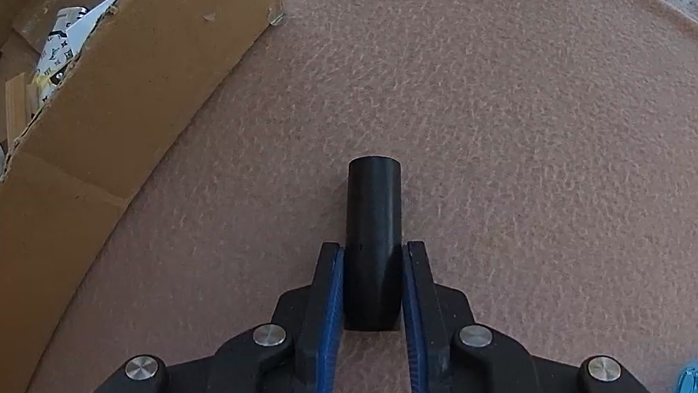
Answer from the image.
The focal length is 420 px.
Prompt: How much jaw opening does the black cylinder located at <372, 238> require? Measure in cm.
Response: 1.6 cm

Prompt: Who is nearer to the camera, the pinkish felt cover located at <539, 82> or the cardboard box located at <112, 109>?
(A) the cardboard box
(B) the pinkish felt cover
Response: (A) the cardboard box

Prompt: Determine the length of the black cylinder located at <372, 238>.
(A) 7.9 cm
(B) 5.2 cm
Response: (B) 5.2 cm

